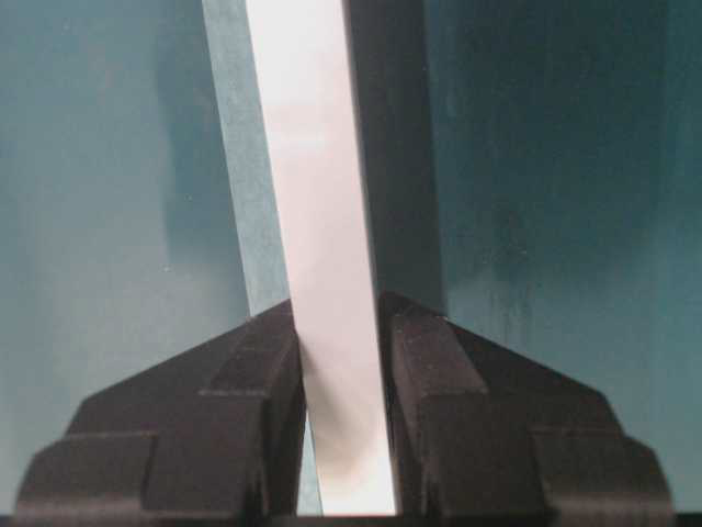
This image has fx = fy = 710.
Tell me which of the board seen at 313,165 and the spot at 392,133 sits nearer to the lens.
The board seen at 313,165.
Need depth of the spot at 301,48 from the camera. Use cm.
11.1 centimeters.
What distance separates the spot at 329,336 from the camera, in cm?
12.7 centimeters.
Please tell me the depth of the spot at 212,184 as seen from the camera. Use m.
0.157 meters.
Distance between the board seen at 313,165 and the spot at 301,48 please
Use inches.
0.7 inches.
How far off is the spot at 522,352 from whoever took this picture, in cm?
17.0 centimeters.
